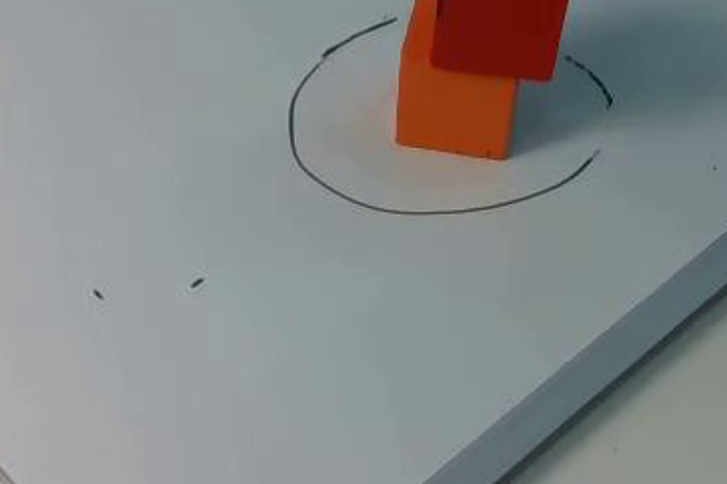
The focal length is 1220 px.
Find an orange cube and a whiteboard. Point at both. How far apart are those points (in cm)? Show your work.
Orange cube: pixel (451, 113), depth: about 52.1 cm
Whiteboard: pixel (33, 155), depth: about 53.1 cm
Offset in the image plane: about 18.1 cm
Depth offset = 53.1 - 52.1 = 1.0 cm
Total distance = sqrt(offset in the image plane^2 + depth offset^2) = sqrt(18.1^2 + 1.0^2) = 18.1 cm
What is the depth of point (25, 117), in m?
0.546
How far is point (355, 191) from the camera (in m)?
0.520
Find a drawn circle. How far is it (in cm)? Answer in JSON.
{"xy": [345, 149], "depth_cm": 53.6}
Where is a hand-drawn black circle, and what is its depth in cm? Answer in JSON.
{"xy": [381, 209], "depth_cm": 51.4}
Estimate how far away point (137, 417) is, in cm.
44.7
